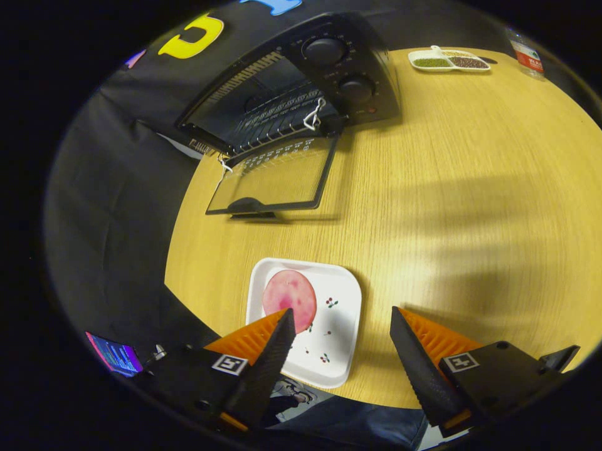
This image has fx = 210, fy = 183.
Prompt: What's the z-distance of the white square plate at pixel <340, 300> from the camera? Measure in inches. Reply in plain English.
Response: From where the picture was taken, the white square plate at pixel <340, 300> is about 7.2 in away.

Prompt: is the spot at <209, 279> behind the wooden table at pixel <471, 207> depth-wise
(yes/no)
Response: Yes.

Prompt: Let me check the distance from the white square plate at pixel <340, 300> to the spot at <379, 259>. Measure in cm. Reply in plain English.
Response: distance from the white square plate at pixel <340, 300> to the spot at <379, 259> is roughly 6.0 cm

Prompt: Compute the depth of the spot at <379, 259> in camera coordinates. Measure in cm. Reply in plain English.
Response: The z-distance from the camera to the spot at <379, 259> is 17.6 cm.

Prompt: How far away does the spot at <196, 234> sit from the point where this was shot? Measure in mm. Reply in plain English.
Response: Looking through the camera, the spot at <196, 234> is about 477 mm away.

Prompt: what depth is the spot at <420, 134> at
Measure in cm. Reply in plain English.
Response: Looking through the camera, the spot at <420, 134> is about 18.0 cm away.

